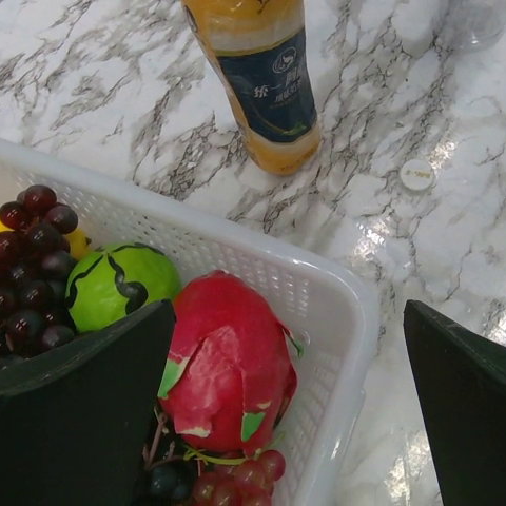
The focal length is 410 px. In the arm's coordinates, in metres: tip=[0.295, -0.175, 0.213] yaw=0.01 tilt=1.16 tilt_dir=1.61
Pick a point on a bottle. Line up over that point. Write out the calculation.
Bottle: pixel (251, 39)
Spot straight below the gripper: (314, 343)
Gap right in the picture ≈ -0.023 m
Gap up in the picture ≈ 0.144 m
Picture right, in the arm's axes = (cos(yaw), sin(yaw)) = (cos(0.01), sin(0.01)) = (1.000, 0.010)
Picture up, in the arm's axes = (-sin(yaw), cos(yaw)) = (-0.010, 1.000)
Move = gap right × picture right + gap up × picture up = -0.023 × (1.000, 0.010) + 0.144 × (-0.010, 1.000) = (-0.024, 0.144) m
New position = tip + move = (0.295, -0.175) + (-0.024, 0.144) = (0.271, -0.031) m
Distance to move = √((-0.024)² + 0.144²) = 0.146 m
Lined up already (within 0.02 m)? 0.146 ≥ 0.02, so no
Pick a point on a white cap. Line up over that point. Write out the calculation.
White cap: pixel (417, 174)
Spot straight below the gripper: (314, 343)
Gap right in the picture ≈ 0.087 m
Gap up in the picture ≈ 0.140 m
Picture right, in the arm's axes = (cos(yaw), sin(yaw)) = (cos(0.01), sin(0.01)) = (1.000, 0.010)
Picture up, in the arm's axes = (-sin(yaw), cos(yaw)) = (-0.010, 1.000)
Move = gap right × picture right + gap up × picture up = 0.087 × (1.000, 0.010) + 0.140 × (-0.010, 1.000) = (0.086, 0.141) m
New position = tip + move = (0.295, -0.175) + (0.086, 0.141) = (0.381, -0.034) m
Distance to move = √(0.086² + 0.141²) = 0.165 m
Lined up already (within 0.02 m)? 0.165 ≥ 0.02, so no
